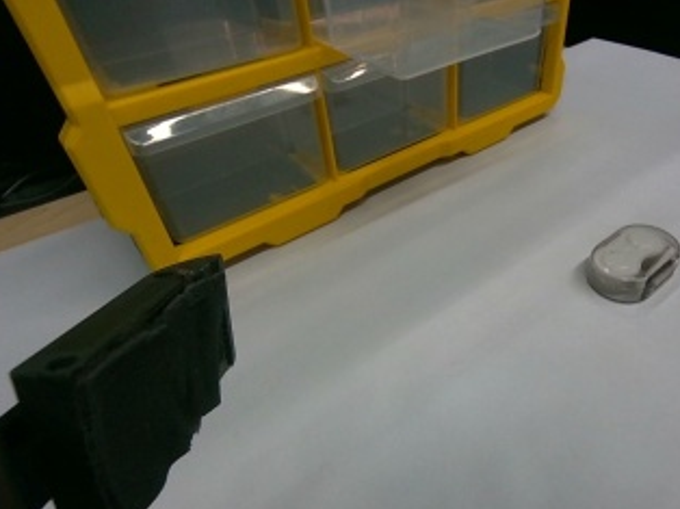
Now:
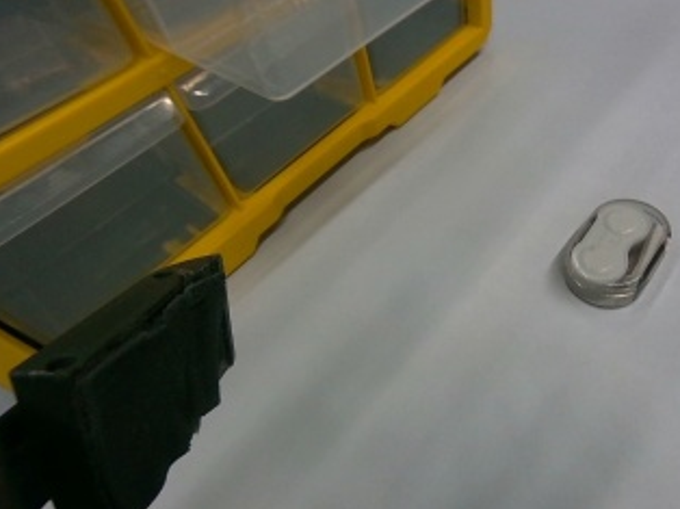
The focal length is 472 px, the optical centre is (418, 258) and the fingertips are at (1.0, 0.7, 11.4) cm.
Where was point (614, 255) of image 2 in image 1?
[630, 260]
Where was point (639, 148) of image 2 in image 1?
[669, 199]
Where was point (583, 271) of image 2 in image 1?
[602, 267]
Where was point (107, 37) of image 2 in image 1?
[289, 28]
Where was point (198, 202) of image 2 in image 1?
[302, 171]
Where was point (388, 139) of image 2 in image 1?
[459, 162]
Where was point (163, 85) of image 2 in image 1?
[313, 68]
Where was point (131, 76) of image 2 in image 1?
[294, 57]
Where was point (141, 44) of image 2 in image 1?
[309, 38]
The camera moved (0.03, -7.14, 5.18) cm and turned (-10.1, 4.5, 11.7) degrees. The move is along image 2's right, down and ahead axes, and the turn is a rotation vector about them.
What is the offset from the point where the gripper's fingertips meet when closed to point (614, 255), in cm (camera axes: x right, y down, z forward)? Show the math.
Match in image 1: (630, 260)
Lens distortion: small
With the camera's turn undone = (630, 260) rotated by (10.1, -4.5, -11.7) degrees = (579, 138)
Shift in y = 138 − 255 = -117 px
Pixels from centre = 138 − 258 = -120 px
Depth = (focal length × move down − pixels from centre × move ahead) / shift = (472 × (-7.14) − (-120) × 5.18) / (-117) = (-3370.08 − (-621.6)) / (-117) = -2748.48 / (-117) = 23.5 cm
Right of the camera = (x − centre x) × depth / focal length = (614 − 418) × 23.5 / 472 = 9.8 cm
Down from the camera = (y − centre y) × depth / focal length = (255 − 258) × 23.5 / 472 = -0.1 cm
From the fingertips = (right, down, depth) − fingertips = (9.8, -0.1, 23.5) − (1.0, 0.7, 11.4) = (8.8, -0.8, 12.1) cm
Between the fingers? no
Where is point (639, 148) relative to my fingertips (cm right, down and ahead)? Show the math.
Match in image 1: (669, 199)
Lens distortion: small
With the camera's turn undone = (669, 199) rotated by (10.1, -4.5, -11.7) degrees = (608, 69)
Shift in y = 69 − 148 = -79 px
Pixels from centre = 69 − 258 = -189 px
Depth = (focal length × move down − pixels from centre × move ahead) / shift = (472 × (-7.14) − (-189) × 5.18) / (-79) = (-3370.08 − (-979.02)) / (-79) = -2391.06 / (-79) = 30.3 cm
Right of the camera = (x − centre x) × depth / focal length = (639 − 418) × 30.3 / 472 = 14.2 cm
Down from the camera = (y − centre y) × depth / focal length = (148 − 258) × 30.3 / 472 = -7.1 cm
From the fingertips = (right, down, depth) − fingertips = (14.2, -7.1, 30.3) − (1.0, 0.7, 11.4) = (13.2, -7.8, 18.9) cm
Between the fingers? no
